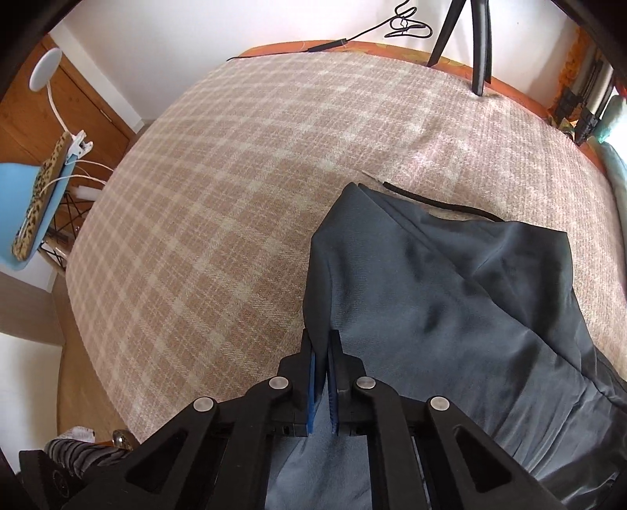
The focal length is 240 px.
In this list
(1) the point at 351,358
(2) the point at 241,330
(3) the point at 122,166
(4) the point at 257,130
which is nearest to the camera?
(1) the point at 351,358

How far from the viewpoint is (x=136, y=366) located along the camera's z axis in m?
0.165

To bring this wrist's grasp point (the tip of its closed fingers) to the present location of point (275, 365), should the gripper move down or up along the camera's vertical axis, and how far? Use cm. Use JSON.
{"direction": "down", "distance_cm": 2.3}

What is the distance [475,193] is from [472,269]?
0.077 m

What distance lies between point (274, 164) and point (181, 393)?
8.17 inches

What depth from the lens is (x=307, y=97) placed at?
0.730 feet

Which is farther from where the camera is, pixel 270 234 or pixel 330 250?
pixel 270 234

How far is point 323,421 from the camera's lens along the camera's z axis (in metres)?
0.122

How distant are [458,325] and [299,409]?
99mm

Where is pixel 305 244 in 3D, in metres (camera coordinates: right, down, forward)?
(-0.007, -0.019, 0.166)

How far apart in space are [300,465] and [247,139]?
0.937 ft

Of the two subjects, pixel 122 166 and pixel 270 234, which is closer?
pixel 270 234

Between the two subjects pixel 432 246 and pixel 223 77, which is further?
pixel 223 77

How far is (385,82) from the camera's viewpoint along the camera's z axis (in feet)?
0.692

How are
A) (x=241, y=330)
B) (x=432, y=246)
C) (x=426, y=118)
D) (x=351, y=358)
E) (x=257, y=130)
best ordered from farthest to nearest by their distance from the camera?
(x=257, y=130)
(x=426, y=118)
(x=241, y=330)
(x=432, y=246)
(x=351, y=358)

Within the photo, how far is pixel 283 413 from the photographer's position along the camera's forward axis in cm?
6.6

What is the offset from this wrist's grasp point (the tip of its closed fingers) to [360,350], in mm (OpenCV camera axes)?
(24, 8, 1)

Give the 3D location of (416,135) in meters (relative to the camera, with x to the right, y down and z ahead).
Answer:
(0.090, -0.123, 0.178)

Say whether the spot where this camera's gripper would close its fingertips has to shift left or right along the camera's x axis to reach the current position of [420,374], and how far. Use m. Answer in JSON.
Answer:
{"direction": "right", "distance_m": 0.058}

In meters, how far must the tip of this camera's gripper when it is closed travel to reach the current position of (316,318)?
0.011

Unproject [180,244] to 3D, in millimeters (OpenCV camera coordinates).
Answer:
(-122, -25, 191)

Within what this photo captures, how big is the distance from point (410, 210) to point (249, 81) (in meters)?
0.329

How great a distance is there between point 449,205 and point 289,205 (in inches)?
4.73

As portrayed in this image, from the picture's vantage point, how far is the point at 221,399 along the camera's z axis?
144 millimetres

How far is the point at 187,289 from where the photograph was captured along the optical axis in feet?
0.576

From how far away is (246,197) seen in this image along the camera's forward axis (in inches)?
7.49

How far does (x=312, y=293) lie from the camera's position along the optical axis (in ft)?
0.474
